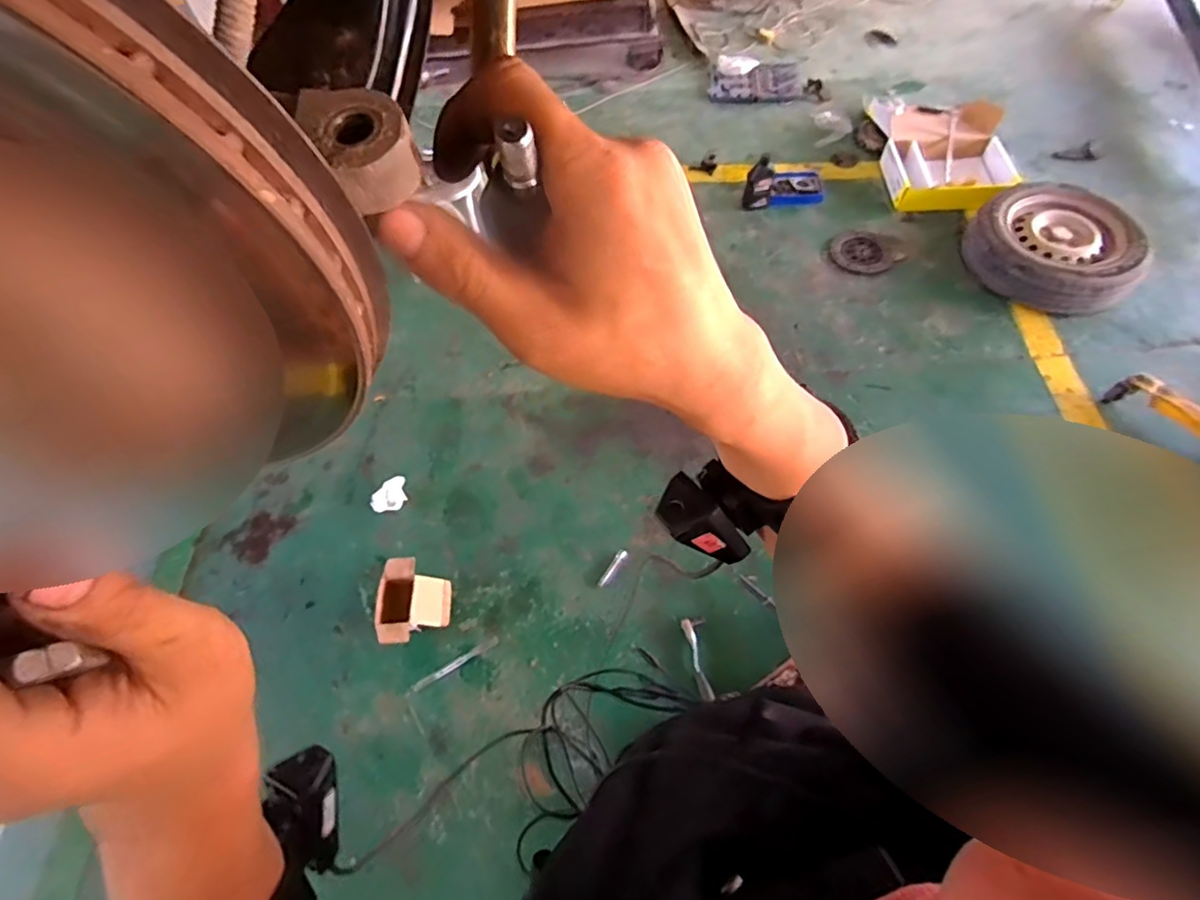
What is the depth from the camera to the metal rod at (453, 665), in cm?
149.8
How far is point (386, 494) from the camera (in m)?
1.703
